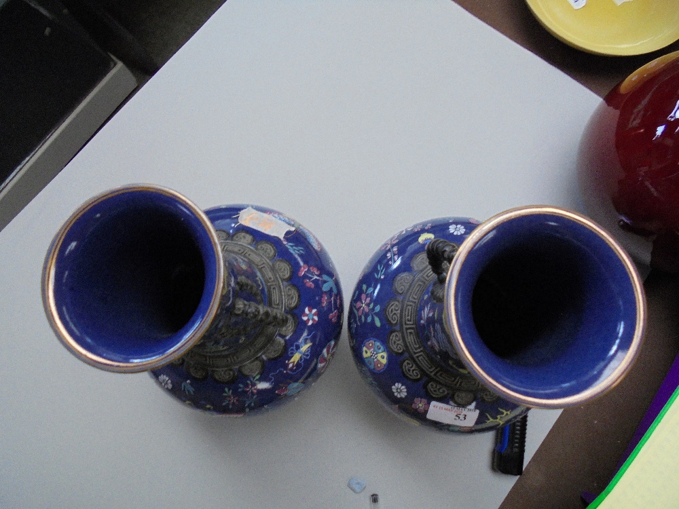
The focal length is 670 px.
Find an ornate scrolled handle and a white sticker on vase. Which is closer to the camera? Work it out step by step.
Ornate scrolled handle: pixel (441, 257), depth ≈ 46.2 cm
White sticker on vase: pixel (263, 222), depth ≈ 59.7 cm
Depths: 46.2 < 59.7
Answer: ornate scrolled handle
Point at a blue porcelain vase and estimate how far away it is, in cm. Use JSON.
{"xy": [193, 296], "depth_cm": 54.3}
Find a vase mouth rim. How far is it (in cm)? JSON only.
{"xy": [481, 370], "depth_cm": 40.3}
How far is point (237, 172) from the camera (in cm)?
78.2
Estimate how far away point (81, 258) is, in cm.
45.0
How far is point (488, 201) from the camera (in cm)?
76.8
